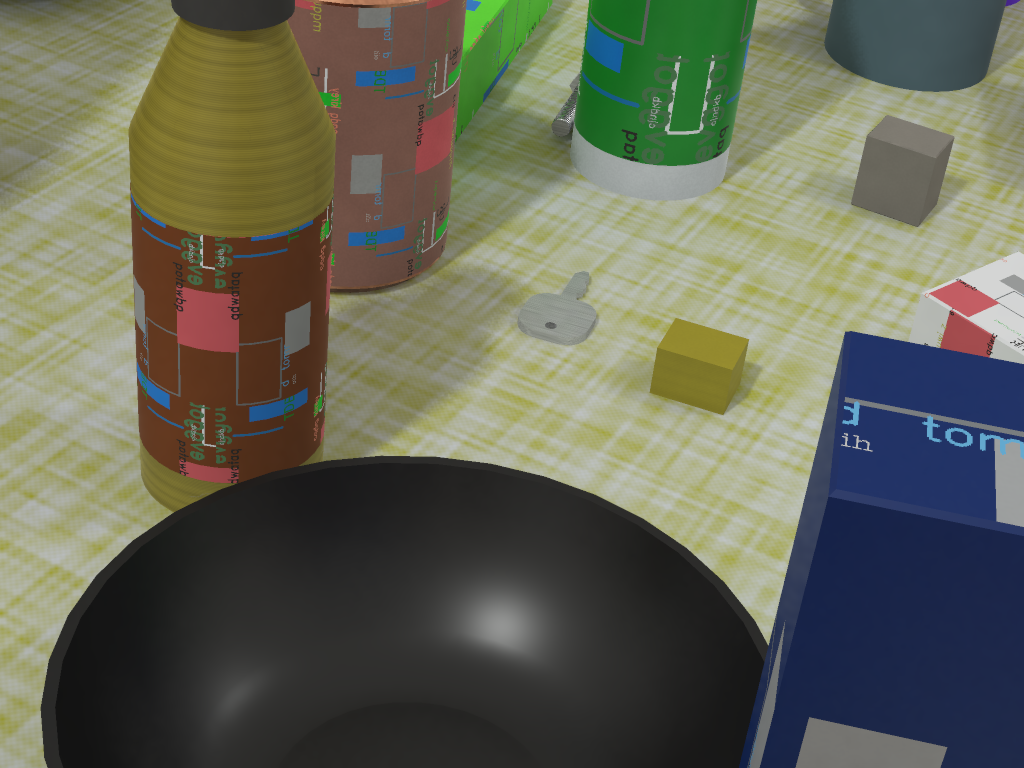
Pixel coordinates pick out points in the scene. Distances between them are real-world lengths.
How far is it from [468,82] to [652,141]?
0.268ft

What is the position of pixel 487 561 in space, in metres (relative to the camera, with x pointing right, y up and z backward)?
(-0.006, -0.046, -0.456)

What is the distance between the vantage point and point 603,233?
0.65 m

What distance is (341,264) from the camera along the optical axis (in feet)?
1.93

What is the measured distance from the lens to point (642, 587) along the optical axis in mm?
440

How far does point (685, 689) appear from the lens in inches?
16.71

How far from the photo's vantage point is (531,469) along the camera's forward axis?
0.53 meters

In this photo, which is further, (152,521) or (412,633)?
(152,521)

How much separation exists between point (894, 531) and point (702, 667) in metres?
0.20

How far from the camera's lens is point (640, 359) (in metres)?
0.58

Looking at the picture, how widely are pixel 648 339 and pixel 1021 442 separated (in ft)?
1.18

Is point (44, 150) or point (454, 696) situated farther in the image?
point (44, 150)

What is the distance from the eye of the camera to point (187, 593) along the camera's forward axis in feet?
1.41

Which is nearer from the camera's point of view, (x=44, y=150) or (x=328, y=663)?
(x=328, y=663)

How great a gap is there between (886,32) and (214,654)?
462mm

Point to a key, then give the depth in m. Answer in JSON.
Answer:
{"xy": [559, 314], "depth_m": 0.594}

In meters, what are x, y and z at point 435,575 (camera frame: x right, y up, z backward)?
(-0.020, -0.049, -0.456)

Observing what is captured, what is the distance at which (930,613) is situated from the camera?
0.755ft
